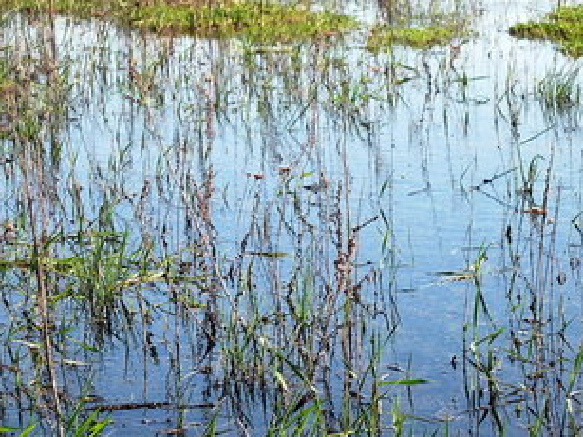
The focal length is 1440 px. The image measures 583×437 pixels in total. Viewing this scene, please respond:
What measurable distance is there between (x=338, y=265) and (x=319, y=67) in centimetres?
588

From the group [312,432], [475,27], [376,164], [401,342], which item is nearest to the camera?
[312,432]

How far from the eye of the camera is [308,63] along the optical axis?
11979mm

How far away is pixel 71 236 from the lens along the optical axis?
7448mm

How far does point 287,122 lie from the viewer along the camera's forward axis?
33.9 ft

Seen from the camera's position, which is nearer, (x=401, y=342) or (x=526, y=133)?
(x=401, y=342)

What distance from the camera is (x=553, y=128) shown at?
994cm

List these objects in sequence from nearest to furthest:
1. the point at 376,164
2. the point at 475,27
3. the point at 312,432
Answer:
the point at 312,432 < the point at 376,164 < the point at 475,27

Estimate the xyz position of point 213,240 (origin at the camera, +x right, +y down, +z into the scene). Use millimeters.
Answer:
(-394, 111, 7322)

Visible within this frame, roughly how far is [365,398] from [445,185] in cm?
319

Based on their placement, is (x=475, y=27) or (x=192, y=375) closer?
(x=192, y=375)

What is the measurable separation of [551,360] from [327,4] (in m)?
9.09

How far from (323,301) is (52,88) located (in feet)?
13.2

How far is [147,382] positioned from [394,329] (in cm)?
119

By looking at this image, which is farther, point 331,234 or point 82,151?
point 82,151

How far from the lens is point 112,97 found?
36.7ft

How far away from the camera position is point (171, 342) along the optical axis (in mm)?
6478

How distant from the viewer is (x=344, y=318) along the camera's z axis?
20.8 ft

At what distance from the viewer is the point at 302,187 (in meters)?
8.25

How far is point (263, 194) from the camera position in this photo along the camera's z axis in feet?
28.3

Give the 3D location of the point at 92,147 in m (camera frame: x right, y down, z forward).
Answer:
(-1.34, -0.48, 9.72)

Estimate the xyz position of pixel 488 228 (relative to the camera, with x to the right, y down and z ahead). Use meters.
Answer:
(1.08, 0.06, 7.90)

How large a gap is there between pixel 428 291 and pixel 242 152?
2.92 meters
